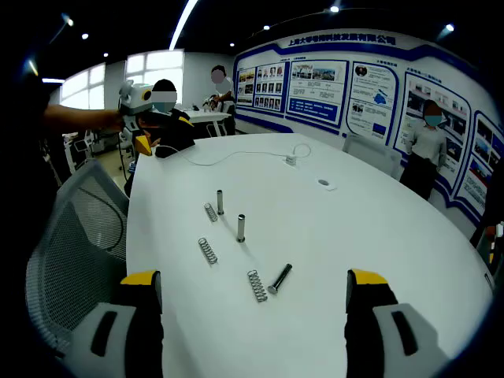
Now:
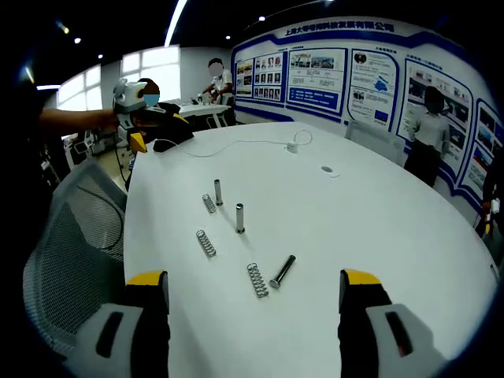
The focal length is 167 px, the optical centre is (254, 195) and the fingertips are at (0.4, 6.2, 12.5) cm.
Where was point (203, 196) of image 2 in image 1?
[205, 205]
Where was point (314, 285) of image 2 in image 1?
[310, 291]
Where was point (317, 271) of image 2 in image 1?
[313, 278]
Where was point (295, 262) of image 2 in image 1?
[292, 271]
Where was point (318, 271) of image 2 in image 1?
[314, 278]
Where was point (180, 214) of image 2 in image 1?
[182, 221]
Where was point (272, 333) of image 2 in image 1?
[271, 335]
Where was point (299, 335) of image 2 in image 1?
[296, 337]
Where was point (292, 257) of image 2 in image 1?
[289, 266]
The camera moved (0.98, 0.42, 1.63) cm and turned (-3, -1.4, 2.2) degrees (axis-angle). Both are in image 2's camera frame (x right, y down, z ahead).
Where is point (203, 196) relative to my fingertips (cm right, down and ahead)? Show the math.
In image 1: (205, 205)
Lens distortion: small
Corrected for the turn = (205, 205) rotated by (3, 1.4, -2.2) degrees = (210, 198)
Parallax in x = 210 - 203 = 7 px, too small to triangulate
Depth by eye: about 35.6 cm
Right of the camera: about -11.3 cm
Down from the camera: about 0.3 cm
From the fingertips = (right, down, depth) - fingertips = (-11.3, 0.3, 35.6) - (0.4, 6.2, 12.5) = (-11.7, -5.9, 23.1) cm
Between the fingers? no
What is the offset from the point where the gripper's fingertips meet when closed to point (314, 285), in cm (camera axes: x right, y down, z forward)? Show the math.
In image 1: (310, 291)
Lens distortion: too large to triangulate
Depth by eye: about 20.5 cm
Right of the camera: about 8.7 cm
Down from the camera: about 13.1 cm
From the fingertips = (right, down, depth) - fingertips = (8.7, 13.1, 20.5) - (0.4, 6.2, 12.5) = (8.3, 6.9, 8.0) cm
Between the fingers? no
